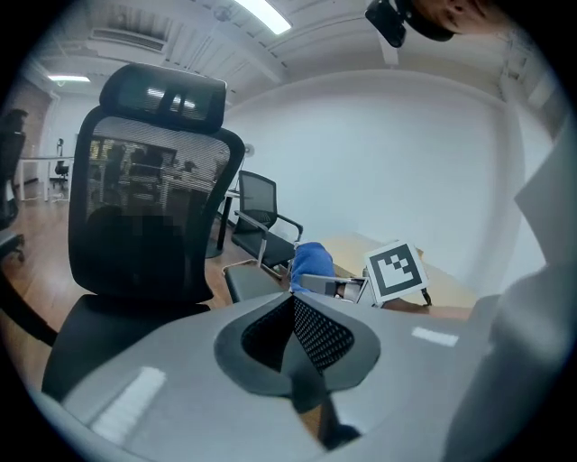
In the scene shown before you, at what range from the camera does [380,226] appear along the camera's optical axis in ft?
3.61

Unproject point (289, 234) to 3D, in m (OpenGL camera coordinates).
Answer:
(0.013, -0.087, -1.650)

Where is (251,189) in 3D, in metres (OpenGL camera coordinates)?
(-0.332, 0.327, -1.153)

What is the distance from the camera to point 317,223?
1.48m

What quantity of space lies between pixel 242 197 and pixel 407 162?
58.89 inches

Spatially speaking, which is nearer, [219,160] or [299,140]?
[219,160]

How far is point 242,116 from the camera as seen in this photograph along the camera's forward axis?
241.6cm

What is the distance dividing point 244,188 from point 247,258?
917mm

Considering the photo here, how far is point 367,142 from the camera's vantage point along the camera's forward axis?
1.13 meters

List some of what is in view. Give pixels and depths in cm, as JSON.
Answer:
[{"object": "cloth", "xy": [311, 260], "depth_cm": 24.7}]

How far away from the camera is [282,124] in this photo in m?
1.75

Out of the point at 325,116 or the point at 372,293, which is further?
the point at 325,116

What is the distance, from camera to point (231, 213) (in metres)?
2.58

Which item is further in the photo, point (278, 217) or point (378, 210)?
point (278, 217)

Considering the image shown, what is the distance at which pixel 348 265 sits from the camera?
13.96 inches

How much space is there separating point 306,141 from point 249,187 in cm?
100.7

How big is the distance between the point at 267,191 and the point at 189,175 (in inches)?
41.48

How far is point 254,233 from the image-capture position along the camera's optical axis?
1.25 metres
